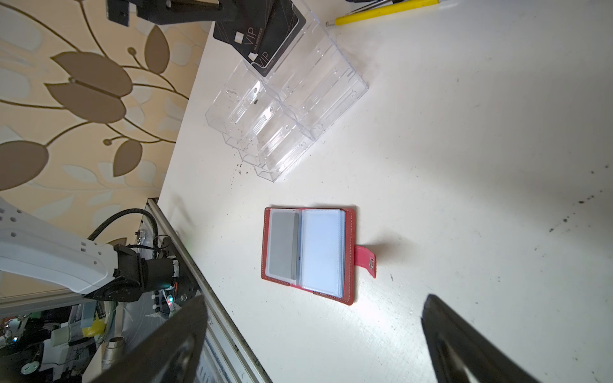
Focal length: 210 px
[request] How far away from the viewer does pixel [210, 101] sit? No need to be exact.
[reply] 51 centimetres.
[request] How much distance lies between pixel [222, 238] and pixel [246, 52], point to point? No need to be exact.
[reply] 30 centimetres.
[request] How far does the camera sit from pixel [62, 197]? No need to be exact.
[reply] 57 centimetres.
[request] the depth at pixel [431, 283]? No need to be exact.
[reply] 20 centimetres.
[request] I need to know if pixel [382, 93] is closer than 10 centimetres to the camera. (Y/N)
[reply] N.
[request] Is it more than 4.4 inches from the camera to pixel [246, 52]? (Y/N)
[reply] Y.
